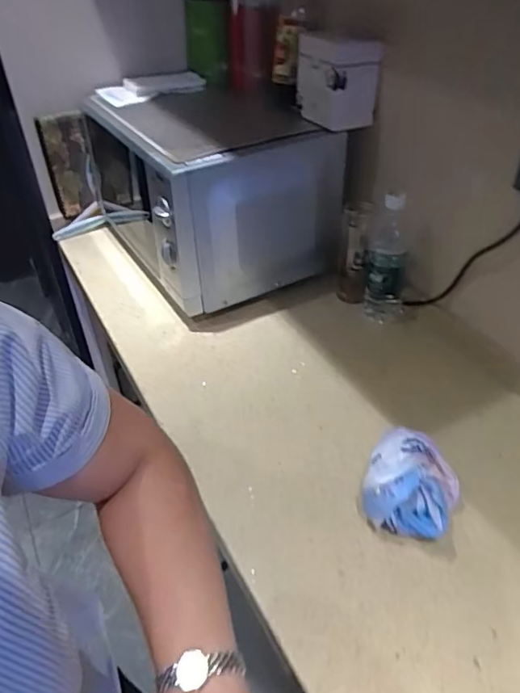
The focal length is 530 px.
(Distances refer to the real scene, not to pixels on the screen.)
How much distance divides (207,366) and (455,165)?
1.631ft

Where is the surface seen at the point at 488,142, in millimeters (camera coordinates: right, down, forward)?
(317, -283, 734)

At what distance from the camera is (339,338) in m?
0.908

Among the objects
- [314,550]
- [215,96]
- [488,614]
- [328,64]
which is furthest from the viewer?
[215,96]

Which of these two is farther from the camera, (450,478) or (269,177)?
(269,177)

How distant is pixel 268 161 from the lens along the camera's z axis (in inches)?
32.52

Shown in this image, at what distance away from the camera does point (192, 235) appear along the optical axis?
0.838 meters

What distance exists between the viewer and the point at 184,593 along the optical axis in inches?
13.40

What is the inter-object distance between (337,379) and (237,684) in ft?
1.801

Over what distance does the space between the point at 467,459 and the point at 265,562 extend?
0.316 metres

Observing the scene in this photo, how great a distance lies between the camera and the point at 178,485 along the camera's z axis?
0.373 meters

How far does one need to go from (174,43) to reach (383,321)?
79.5 centimetres

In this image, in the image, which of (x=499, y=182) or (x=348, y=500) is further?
(x=499, y=182)

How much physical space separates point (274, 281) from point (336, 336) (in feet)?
0.499

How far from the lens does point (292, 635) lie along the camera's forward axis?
0.531m

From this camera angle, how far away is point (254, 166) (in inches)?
31.84

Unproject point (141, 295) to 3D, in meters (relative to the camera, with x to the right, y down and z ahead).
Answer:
(-0.232, -0.101, 1.038)

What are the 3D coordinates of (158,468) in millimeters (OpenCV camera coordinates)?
(-70, 85, 367)

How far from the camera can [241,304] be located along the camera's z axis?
3.206 feet

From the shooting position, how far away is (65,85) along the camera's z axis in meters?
1.093

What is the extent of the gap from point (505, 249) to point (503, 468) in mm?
296

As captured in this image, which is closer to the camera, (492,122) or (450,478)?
(450,478)

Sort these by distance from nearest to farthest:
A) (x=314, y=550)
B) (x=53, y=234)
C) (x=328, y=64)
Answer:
1. (x=314, y=550)
2. (x=328, y=64)
3. (x=53, y=234)
